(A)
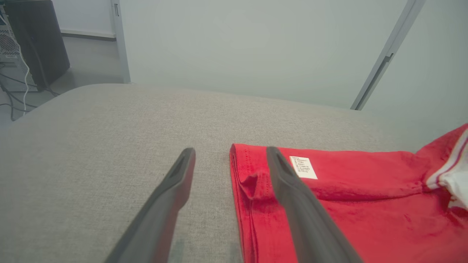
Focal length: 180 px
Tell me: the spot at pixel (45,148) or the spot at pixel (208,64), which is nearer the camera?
The spot at pixel (45,148)

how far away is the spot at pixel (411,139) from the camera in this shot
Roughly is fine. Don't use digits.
Fourteen inches

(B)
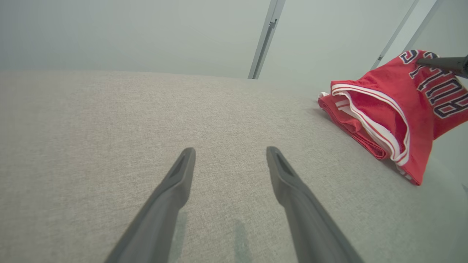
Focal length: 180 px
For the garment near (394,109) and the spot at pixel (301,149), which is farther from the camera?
The garment near (394,109)

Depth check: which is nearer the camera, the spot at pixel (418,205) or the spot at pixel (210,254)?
The spot at pixel (210,254)

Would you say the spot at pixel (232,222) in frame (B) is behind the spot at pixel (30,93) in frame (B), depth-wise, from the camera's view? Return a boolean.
False

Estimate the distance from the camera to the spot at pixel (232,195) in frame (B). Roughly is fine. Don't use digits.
Six inches

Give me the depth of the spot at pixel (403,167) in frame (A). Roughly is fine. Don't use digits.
Ten inches

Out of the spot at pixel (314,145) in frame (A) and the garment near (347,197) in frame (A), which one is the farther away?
The spot at pixel (314,145) in frame (A)

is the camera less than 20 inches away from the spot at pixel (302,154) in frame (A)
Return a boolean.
True

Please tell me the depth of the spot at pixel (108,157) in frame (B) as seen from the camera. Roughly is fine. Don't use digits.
Six inches

